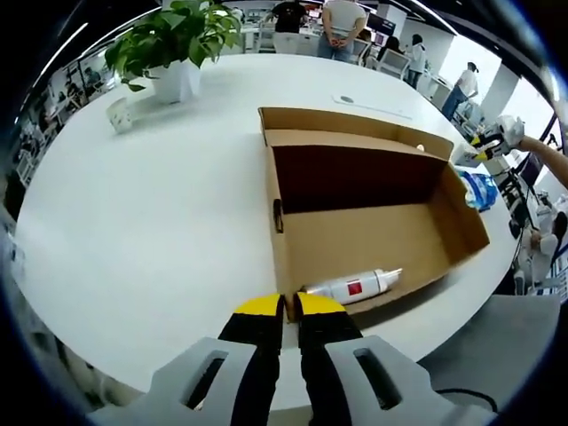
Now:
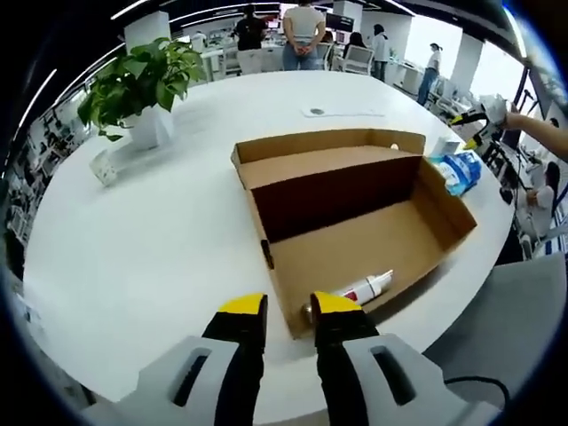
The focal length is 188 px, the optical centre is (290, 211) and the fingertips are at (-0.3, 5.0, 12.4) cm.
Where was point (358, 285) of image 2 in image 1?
[365, 276]
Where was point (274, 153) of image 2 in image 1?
[300, 125]
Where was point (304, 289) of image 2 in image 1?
[310, 269]
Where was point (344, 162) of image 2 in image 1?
[372, 146]
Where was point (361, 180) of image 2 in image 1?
[386, 168]
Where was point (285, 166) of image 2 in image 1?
[310, 136]
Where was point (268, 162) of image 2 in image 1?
[292, 132]
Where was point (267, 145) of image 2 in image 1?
[294, 116]
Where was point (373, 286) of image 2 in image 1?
[380, 281]
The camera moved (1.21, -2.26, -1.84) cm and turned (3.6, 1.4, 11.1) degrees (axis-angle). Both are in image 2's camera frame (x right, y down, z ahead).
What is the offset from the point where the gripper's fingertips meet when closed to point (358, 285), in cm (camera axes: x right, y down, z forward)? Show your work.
In image 1: (365, 276)
Lens distortion: too large to triangulate
Depth ≈ 19.8 cm
Right of the camera ≈ 7.9 cm
Down from the camera ≈ 8.7 cm
Offset = (right, down, depth) - fingertips = (7.9, 8.7, 19.8) - (-0.3, 5.0, 12.4) = (8.2, 3.7, 7.4) cm
Would the fingertips close on that exact spot? no
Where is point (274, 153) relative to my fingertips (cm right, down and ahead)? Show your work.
In image 1: (300, 125)
Lens distortion: too large to triangulate
Depth ≈ 33.4 cm
Right of the camera ≈ -2.9 cm
Down from the camera ≈ -10.7 cm
Offset = (right, down, depth) - fingertips = (-2.9, -10.7, 33.4) - (-0.3, 5.0, 12.4) = (-2.6, -15.7, 21.0) cm
Would the fingertips close on that exact spot? no
